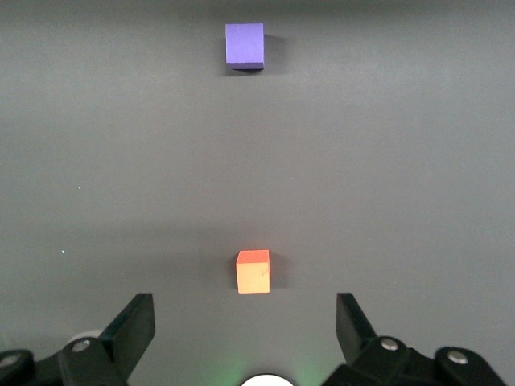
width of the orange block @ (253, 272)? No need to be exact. 65 mm
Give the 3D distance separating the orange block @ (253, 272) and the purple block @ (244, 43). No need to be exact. 401 mm
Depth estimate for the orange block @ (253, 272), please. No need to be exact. 587 mm
